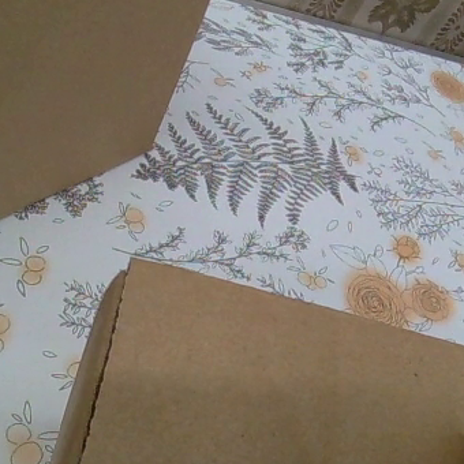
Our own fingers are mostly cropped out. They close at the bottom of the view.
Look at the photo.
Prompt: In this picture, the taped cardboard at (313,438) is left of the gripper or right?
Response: Right

